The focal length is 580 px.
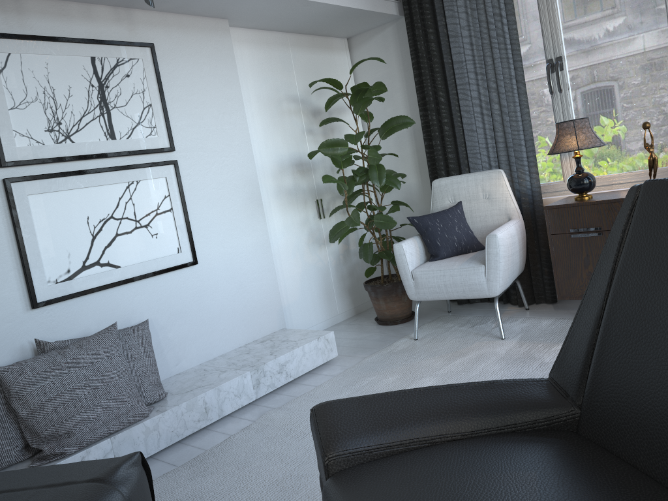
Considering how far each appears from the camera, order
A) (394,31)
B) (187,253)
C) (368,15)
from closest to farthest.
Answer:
1. (187,253)
2. (368,15)
3. (394,31)

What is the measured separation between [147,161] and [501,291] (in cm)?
184

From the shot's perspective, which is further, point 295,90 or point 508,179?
point 295,90

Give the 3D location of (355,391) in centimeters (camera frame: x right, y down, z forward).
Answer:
(10, 71, 252)

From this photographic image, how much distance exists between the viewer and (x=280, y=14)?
10.6ft

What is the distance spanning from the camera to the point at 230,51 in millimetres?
3151

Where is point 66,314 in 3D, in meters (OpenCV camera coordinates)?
(-1.11, 0.36, 2.39)

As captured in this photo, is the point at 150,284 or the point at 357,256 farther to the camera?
the point at 357,256

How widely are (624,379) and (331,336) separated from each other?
2.04m

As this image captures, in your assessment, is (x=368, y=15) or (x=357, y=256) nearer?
(x=368, y=15)

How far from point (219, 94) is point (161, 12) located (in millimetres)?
486

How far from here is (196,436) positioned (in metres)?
2.36

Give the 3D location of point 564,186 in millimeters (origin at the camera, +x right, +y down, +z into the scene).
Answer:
(1310, -233, 3284)

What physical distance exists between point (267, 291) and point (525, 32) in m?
2.07

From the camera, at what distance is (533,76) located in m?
3.32

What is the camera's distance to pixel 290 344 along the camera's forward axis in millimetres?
2904

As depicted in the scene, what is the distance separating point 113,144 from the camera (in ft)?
8.47

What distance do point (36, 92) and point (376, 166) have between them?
1765 mm

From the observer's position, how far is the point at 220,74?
309 centimetres

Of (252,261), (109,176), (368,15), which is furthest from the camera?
(368,15)

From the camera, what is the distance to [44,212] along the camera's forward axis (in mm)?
2339

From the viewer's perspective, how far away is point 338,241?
3538 mm

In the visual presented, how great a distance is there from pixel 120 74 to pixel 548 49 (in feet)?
7.41
